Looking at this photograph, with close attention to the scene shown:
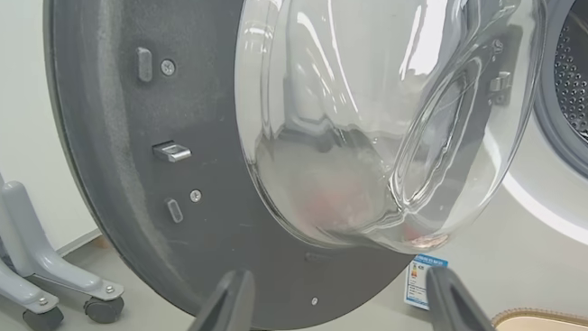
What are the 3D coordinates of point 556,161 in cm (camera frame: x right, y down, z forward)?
(32.4, -0.6, 51.9)

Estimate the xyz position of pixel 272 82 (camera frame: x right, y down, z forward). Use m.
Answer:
(-0.011, -0.045, 0.255)

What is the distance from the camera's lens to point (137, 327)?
61.7 centimetres

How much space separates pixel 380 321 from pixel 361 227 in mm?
444

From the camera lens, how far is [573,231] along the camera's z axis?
0.522m

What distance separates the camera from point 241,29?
0.788 feet

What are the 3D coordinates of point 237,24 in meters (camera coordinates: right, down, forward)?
(-0.028, -0.071, 0.239)

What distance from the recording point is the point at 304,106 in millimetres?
258

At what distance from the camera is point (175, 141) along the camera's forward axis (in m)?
0.235

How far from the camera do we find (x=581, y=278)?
1.704 ft

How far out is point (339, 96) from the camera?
25.6cm

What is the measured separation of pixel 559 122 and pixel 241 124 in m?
0.434

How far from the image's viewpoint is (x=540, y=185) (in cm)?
53.4

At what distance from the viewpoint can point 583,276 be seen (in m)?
0.518
